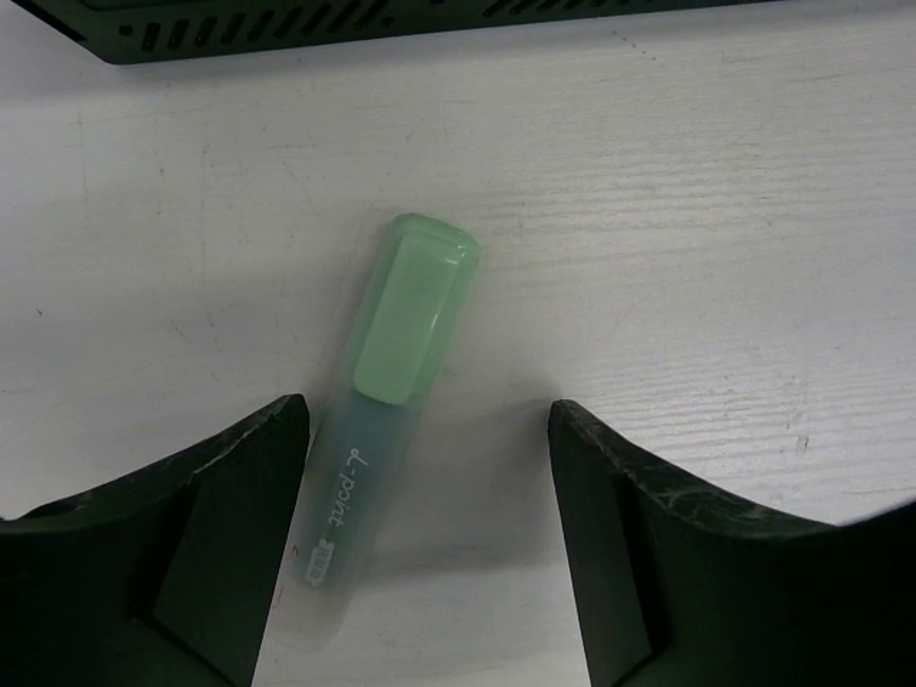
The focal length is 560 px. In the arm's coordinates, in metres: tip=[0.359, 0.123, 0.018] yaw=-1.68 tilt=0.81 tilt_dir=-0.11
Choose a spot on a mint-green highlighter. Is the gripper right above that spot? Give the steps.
Mint-green highlighter: pixel (390, 375)
Where the gripper would land: (426, 412)
Gap right in the image ~ -0.009 m
Gap up in the image ~ 0.011 m
Image right, in the arm's axes = (cos(yaw), sin(yaw)) = (cos(-1.68), sin(-1.68)) = (-0.109, -0.994)
Image up, in the arm's axes = (-sin(yaw), cos(yaw)) = (0.994, -0.109)
Move = gap right * image right + gap up * image up = -0.009 * (-0.109, -0.994) + 0.011 * (0.994, -0.109) = (0.012, 0.008) m
New position = tip + move = (0.359, 0.123) + (0.012, 0.008) = (0.371, 0.131) m
Length of the move = sqrt(0.012**2 + 0.008**2) = 0.014 m
Lined up (within 0.02 m)? 0.014 < 0.02, so yes
